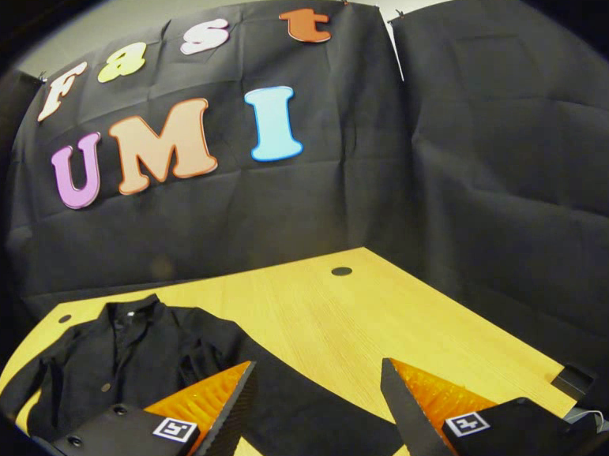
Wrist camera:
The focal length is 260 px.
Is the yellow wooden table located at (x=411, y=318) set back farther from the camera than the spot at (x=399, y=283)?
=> No.
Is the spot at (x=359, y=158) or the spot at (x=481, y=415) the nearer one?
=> The spot at (x=481, y=415).
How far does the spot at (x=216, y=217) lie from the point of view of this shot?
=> About 77.7 cm.
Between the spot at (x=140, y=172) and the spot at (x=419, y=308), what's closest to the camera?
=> The spot at (x=419, y=308).
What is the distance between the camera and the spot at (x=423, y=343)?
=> About 31.9 cm.
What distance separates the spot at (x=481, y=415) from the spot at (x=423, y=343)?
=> About 31.0 cm.
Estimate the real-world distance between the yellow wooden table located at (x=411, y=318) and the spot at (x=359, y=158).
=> About 60.3 cm.
